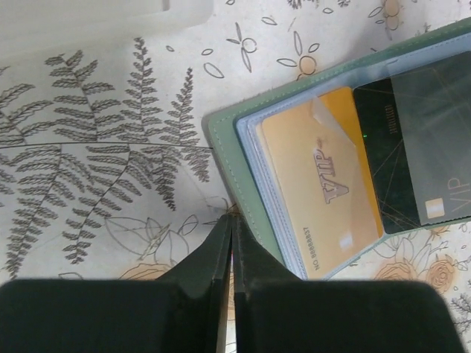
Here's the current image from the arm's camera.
**Question:** Between saying the orange-gold card at (311, 148) is on the photo's right and saying it is on the photo's left, which is accurate, the first or the second?
Options: the second | the first
**Answer:** the first

**Question:** With a horizontal ruler's zero at the left edge of the photo, which has the smaller reading, the orange-gold card at (311, 148) or the dark card at (431, 118)?
Options: the dark card | the orange-gold card
**Answer:** the orange-gold card

